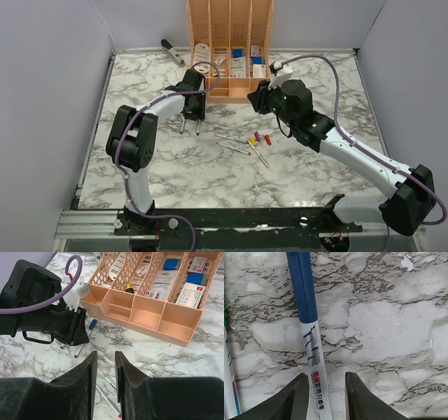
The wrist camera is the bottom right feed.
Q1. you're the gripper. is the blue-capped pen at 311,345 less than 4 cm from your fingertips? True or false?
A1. true

